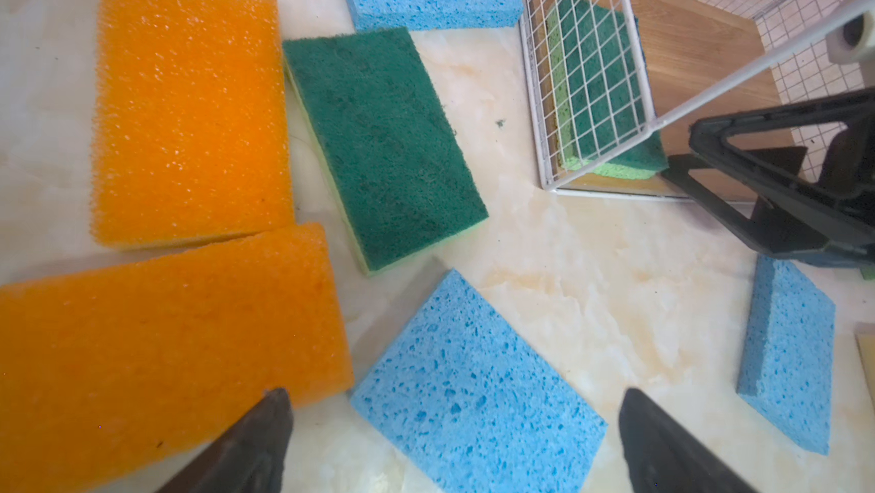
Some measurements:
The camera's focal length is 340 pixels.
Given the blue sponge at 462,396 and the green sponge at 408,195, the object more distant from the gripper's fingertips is the green sponge.
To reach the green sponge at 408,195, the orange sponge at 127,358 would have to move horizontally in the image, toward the right.
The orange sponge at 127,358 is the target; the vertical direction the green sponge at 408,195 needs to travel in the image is down.
